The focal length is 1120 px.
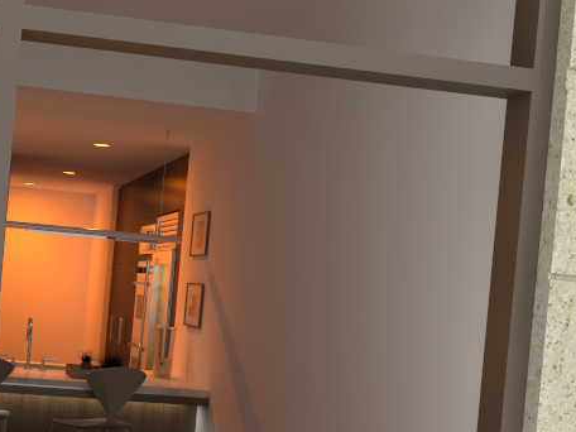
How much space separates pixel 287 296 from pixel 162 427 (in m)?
2.03

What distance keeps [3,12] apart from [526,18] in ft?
4.96

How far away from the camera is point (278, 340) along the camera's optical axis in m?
5.67

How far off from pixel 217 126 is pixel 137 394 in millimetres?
1786

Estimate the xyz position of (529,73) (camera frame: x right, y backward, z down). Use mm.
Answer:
(681, -3322, -399)

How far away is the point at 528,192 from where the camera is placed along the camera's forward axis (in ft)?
10.8

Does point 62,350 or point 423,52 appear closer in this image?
point 423,52

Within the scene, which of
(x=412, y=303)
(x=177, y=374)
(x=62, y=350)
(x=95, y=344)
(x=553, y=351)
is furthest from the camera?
(x=62, y=350)

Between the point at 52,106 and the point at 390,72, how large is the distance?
408 cm

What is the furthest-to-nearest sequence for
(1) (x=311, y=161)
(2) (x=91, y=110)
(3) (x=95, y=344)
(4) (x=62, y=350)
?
(4) (x=62, y=350), (3) (x=95, y=344), (2) (x=91, y=110), (1) (x=311, y=161)

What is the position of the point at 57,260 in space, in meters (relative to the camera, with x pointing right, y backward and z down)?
(-2.80, -13.44, 0.54)

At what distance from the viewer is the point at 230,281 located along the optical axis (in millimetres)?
6753

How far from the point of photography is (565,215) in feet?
10.7

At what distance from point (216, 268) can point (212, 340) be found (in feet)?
1.52

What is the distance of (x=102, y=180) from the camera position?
1157 cm

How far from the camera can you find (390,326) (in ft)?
14.1

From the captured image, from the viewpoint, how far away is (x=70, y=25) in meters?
2.97

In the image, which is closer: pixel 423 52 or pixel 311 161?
pixel 423 52

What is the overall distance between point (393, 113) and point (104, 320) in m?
7.99

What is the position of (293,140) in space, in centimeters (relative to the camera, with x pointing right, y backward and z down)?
(2, -579, -38)

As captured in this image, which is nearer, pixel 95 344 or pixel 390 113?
pixel 390 113

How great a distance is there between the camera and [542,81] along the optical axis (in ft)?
10.9

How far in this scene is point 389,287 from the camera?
4.35 metres
